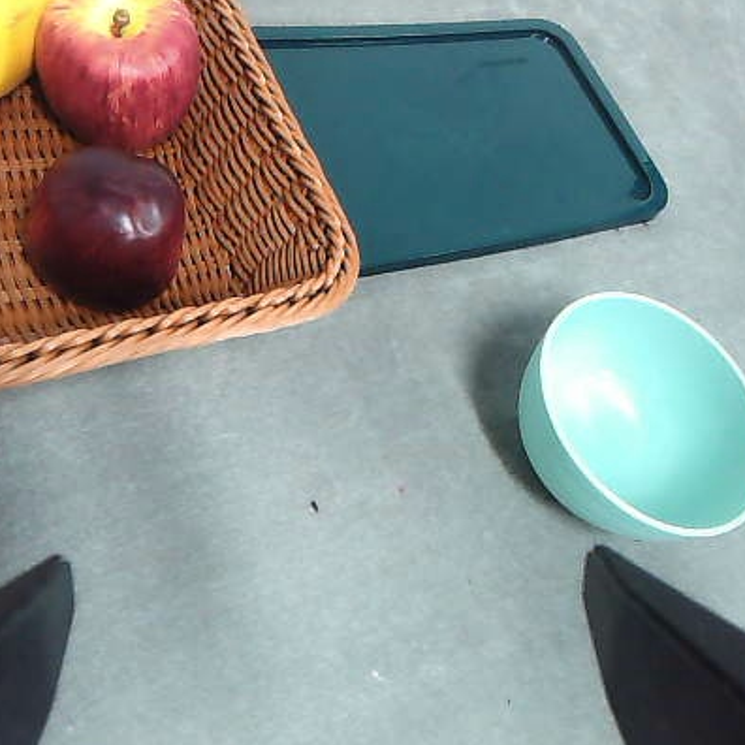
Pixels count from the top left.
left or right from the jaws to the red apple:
left
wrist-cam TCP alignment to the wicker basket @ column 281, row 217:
2.4 cm left, 0.2 cm up
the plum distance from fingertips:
23.2 cm
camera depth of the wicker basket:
37.8 cm
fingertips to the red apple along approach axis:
26.8 cm
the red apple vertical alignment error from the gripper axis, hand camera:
7.0 cm up
